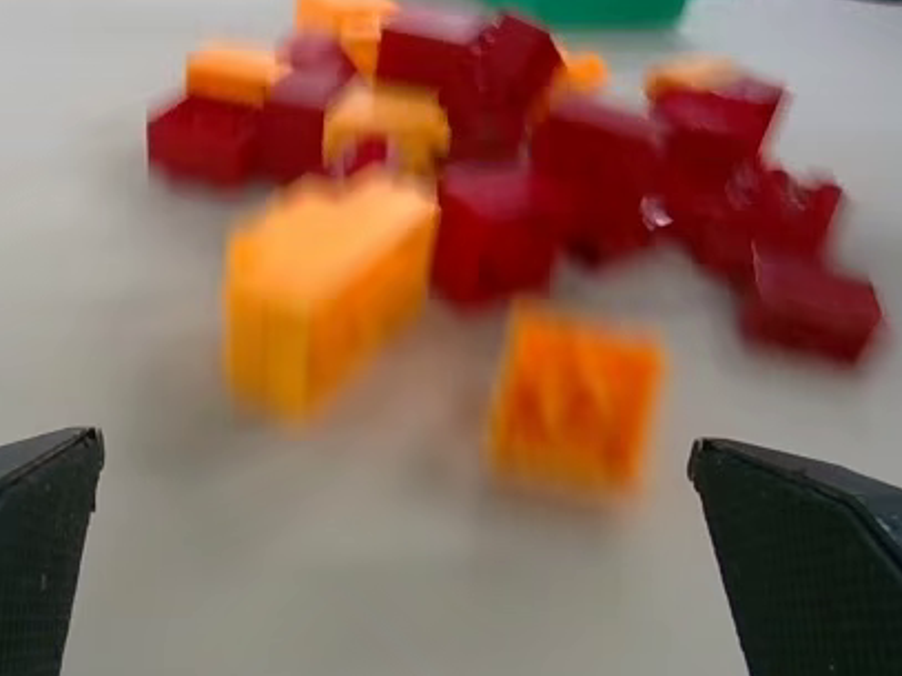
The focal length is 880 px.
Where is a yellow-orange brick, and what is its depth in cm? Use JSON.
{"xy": [324, 282], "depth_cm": 17.0}
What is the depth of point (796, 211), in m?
0.243
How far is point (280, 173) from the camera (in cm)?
26.1
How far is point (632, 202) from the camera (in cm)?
22.2
